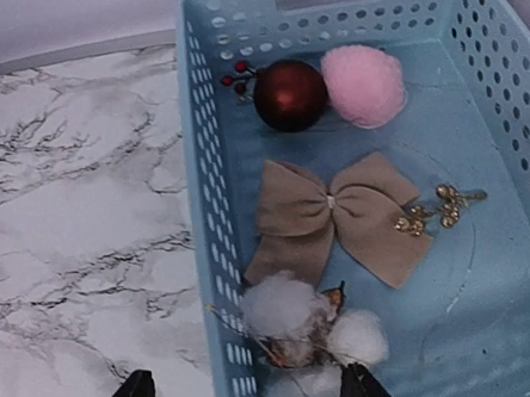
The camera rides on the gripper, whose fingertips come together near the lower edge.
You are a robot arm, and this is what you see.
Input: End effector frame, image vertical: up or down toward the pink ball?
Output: up
